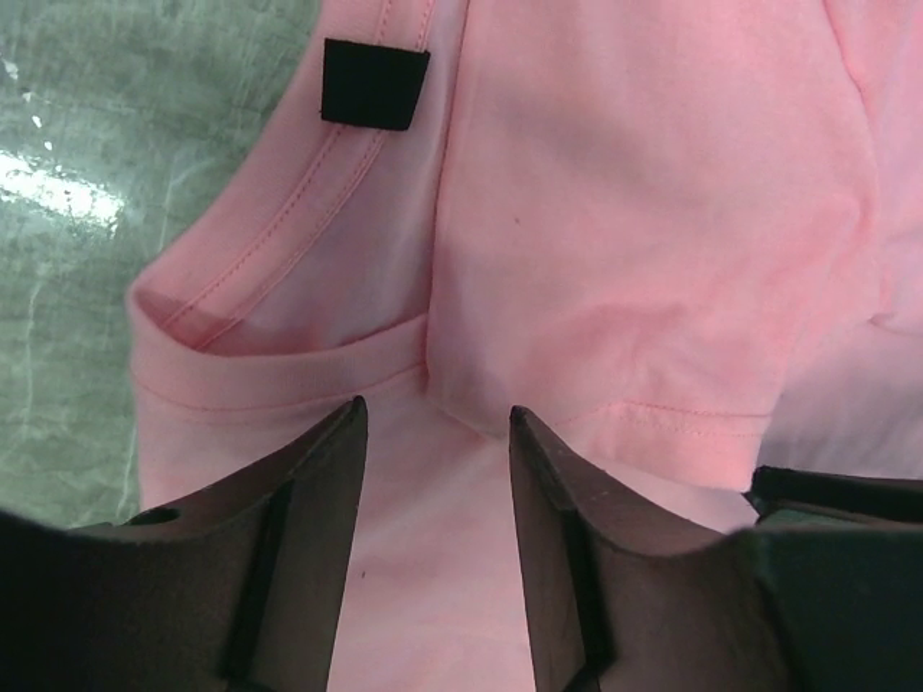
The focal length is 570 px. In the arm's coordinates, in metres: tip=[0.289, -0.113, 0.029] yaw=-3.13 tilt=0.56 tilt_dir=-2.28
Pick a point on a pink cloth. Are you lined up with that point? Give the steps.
Pink cloth: pixel (639, 227)
Going straight down, the gripper lands at: (419, 390)
Error right in the image ≈ 0.065 m
Error up in the image ≈ 0.042 m
Image right, in the arm's axes = (cos(yaw), sin(yaw)) = (cos(-3.13), sin(-3.13)) = (-1.000, -0.012)
Image up, in the arm's axes = (-sin(yaw), cos(yaw)) = (0.012, -1.000)
Move = error right · image right + error up · image up = 0.065 · (-1.000, -0.012) + 0.042 · (0.012, -1.000) = (-0.064, -0.043) m
Goal = tip + move = (0.289, -0.113) + (-0.064, -0.043) = (0.225, -0.156) m
Length of the move = √((-0.064)² + (-0.043)²) = 0.077 m
Lined up (within 0.02 m)? 0.077 ≥ 0.02, so no
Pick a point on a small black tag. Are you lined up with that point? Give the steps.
Small black tag: pixel (372, 82)
Going straight down, the gripper lands at: (419, 390)
Error right in the image ≈ -0.010 m
Error up in the image ≈ 0.080 m
Image right, in the arm's axes = (cos(yaw), sin(yaw)) = (cos(-3.13), sin(-3.13)) = (-1.000, -0.012)
Image up, in the arm's axes = (-sin(yaw), cos(yaw)) = (0.012, -1.000)
Move = error right · image right + error up · image up = -0.010 · (-1.000, -0.012) + 0.080 · (0.012, -1.000) = (0.011, -0.080) m
Goal = tip + move = (0.289, -0.113) + (0.011, -0.080) = (0.300, -0.193) m
Length of the move = √(0.011² + (-0.080)²) = 0.081 m
Lined up (within 0.02 m)? 0.081 ≥ 0.02, so no
